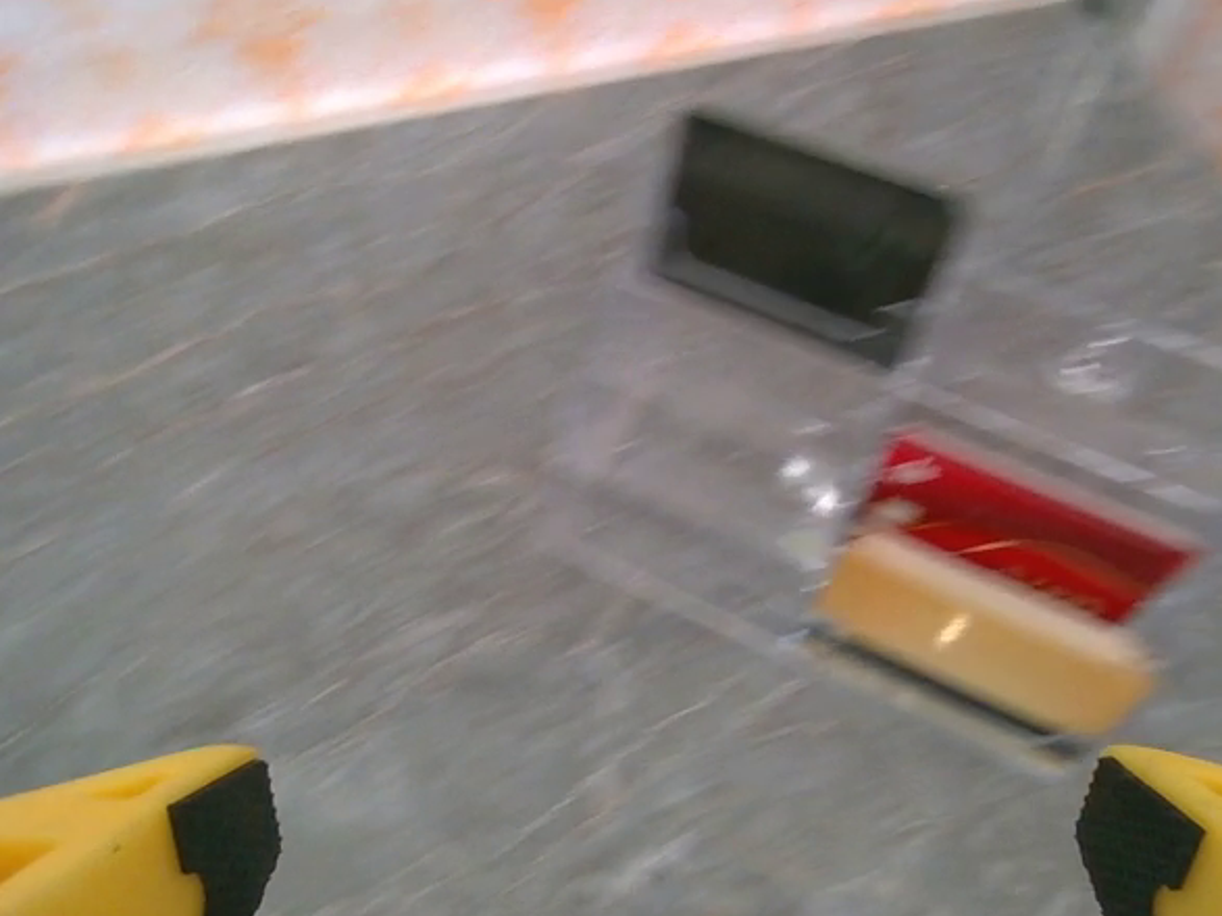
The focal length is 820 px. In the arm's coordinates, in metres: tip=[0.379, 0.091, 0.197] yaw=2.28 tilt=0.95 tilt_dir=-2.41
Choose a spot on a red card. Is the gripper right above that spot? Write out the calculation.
Red card: at (1014, 525)
Going straight down, the gripper lands at: (693, 869)
Gap right in the image ≈ 0.095 m
Gap up in the image ≈ 0.087 m
Image right, in the arm's axes = (cos(yaw), sin(yaw)) = (cos(2.28), sin(2.28)) = (-0.651, 0.759)
Image up, in the arm's axes = (-sin(yaw), cos(yaw)) = (-0.759, -0.651)
Move = gap right × image right + gap up × image up = 0.095 × (-0.651, 0.759) + 0.087 × (-0.759, -0.651) = (-0.128, 0.015) m
Target = tip + move = (0.379, 0.091) + (-0.128, 0.015) = (0.251, 0.106) m
Length of the move = √((-0.128)² + 0.015²) = 0.129 m
Lined up (within 0.02 m)? 0.129 ≥ 0.02, so no
